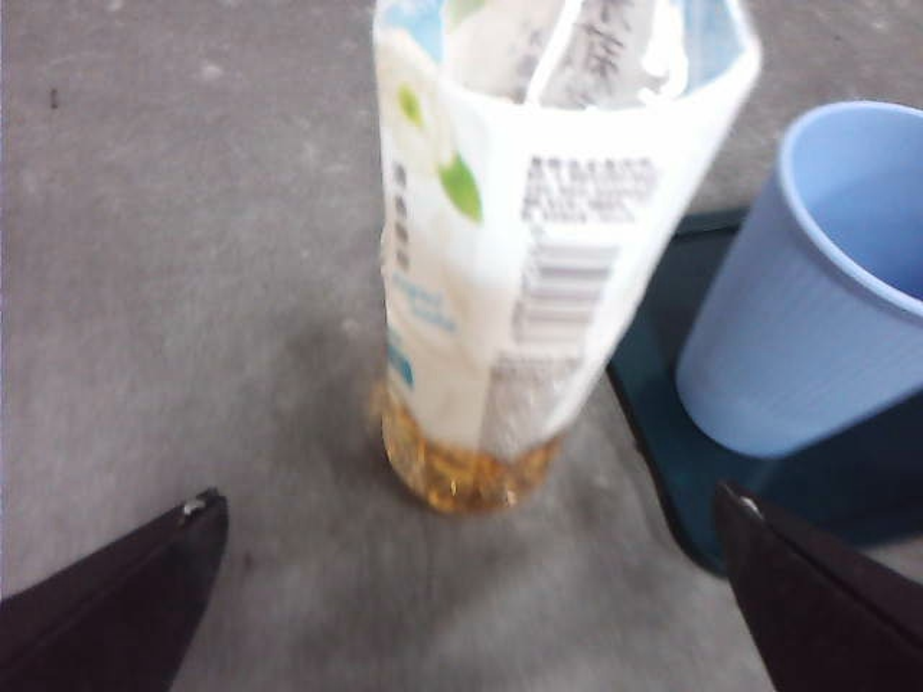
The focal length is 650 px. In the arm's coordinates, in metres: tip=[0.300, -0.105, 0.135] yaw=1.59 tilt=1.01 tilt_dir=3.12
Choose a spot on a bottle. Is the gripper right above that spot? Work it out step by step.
Bottle: at (535, 260)
Spot straight below the gripper: (452, 647)
Offset right in the picture ≈ 0.009 m
Offset up in the picture ≈ 0.032 m
Picture right, in the arm's axes = (cos(yaw), sin(yaw)) = (cos(1.59), sin(1.59)) = (-0.019, 1.000)
Picture up, in the arm's axes = (-sin(yaw), cos(yaw)) = (-1.000, -0.019)
Move = offset right * picture right + offset up * picture up = 0.009 * (-0.019, 1.000) + 0.032 * (-1.000, -0.019) = (-0.032, 0.008) m
Target = tip + move = (0.300, -0.105) + (-0.032, 0.008) = (0.268, -0.097) m
Length of the move = sqrt((-0.032)^2 + 0.008^2) = 0.033 m
Lined up (within 0.02 m)? 0.033 >= 0.02, so no
